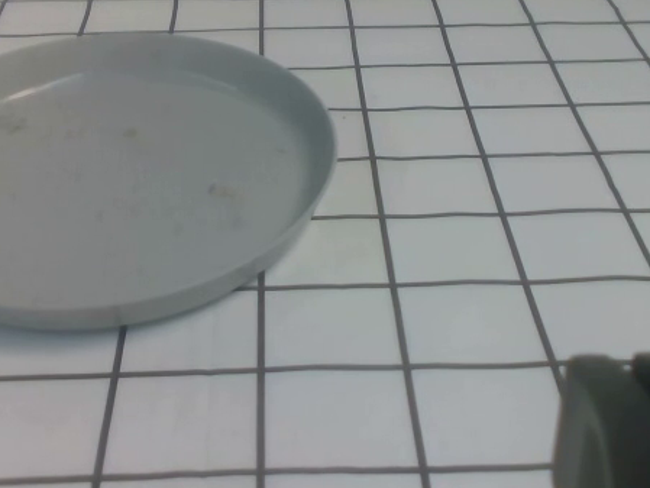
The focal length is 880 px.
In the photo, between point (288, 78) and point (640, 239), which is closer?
point (640, 239)

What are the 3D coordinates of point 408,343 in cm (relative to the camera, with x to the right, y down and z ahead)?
(3.0, 3.5, 31.0)

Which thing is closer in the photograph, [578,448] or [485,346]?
[578,448]

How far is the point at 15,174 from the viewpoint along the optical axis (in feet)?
1.24

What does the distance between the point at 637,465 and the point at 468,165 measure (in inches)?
12.25

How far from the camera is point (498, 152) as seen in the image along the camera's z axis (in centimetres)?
40.0

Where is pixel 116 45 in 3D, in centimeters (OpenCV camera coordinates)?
(-10.3, -9.8, 43.5)

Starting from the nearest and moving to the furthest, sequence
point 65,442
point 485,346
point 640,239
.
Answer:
1. point 65,442
2. point 485,346
3. point 640,239

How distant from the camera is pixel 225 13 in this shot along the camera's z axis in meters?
0.50

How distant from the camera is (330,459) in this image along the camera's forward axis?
0.893ft

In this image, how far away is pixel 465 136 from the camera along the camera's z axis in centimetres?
41.0

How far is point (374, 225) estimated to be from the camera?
0.36 meters

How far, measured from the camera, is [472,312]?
32.2 cm

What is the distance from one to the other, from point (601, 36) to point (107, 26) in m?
0.27

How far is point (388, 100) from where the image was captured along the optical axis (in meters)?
0.43

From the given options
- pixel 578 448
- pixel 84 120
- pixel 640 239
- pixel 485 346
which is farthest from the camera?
pixel 84 120

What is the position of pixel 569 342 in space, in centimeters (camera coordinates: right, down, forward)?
(8.6, 3.5, 31.1)

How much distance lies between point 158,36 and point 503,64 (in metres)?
0.18

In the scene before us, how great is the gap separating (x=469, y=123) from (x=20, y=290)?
21.7 cm

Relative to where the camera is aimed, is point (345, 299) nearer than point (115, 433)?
No

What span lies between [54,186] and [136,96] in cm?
7.5

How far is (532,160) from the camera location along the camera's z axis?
0.40 metres

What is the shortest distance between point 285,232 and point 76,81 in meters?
0.17
